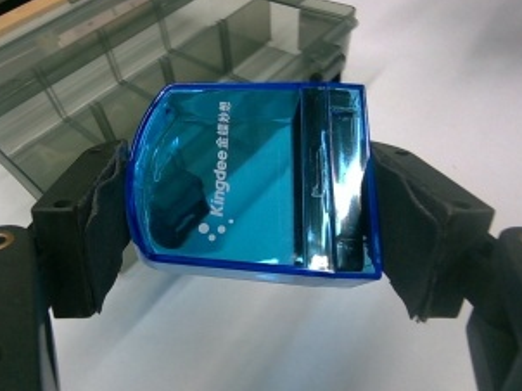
Input: Would the grey organiser box near (50,92) be cut away before the middle if you cropped the photo bit by bit from its right side?
Output: no
Input: In a top-bottom mirrored copy of this photo, which side shows the grey organiser box near (50,92), right or left?
Output: left
